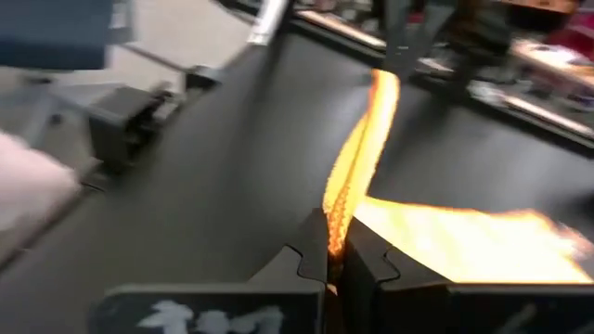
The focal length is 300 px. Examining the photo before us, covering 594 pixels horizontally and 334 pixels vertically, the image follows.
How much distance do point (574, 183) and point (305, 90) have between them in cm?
42.8

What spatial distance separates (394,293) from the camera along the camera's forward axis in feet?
0.168

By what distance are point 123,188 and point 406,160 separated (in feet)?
0.937

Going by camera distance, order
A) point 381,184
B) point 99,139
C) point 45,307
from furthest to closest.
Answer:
point 381,184
point 99,139
point 45,307

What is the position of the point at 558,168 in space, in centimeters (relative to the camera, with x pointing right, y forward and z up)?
(40.6, 46.8, 0.0)

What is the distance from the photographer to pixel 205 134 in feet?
0.907

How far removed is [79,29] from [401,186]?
1.052 m

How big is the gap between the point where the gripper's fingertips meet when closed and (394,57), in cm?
14.7

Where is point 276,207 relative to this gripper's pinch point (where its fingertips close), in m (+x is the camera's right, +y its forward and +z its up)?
(-0.029, 0.135, -0.013)

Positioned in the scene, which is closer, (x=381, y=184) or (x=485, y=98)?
(x=381, y=184)

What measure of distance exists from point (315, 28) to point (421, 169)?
1.188 feet

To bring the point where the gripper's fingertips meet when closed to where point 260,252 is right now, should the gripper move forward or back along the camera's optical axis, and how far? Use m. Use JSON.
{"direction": "forward", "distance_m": 0.102}

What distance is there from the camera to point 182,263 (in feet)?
0.621

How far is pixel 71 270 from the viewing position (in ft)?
0.547

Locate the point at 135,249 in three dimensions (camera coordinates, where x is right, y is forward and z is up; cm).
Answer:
(-10.2, 18.6, -5.0)

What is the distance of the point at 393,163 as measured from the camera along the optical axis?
340mm

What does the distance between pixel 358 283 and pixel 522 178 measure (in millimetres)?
450

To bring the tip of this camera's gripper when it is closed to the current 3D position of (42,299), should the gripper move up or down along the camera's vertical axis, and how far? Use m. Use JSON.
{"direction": "down", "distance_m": 0.049}

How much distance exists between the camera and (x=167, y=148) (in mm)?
250

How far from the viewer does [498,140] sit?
0.473m

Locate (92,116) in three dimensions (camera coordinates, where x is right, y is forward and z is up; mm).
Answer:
(-141, 202, 35)

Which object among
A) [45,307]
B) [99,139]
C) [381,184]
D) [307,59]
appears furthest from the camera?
[307,59]

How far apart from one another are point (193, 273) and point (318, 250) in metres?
0.142

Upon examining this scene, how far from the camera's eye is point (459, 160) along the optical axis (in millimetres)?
392

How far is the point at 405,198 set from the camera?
304mm

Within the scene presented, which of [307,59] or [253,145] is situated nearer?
[253,145]

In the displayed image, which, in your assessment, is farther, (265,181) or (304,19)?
(304,19)
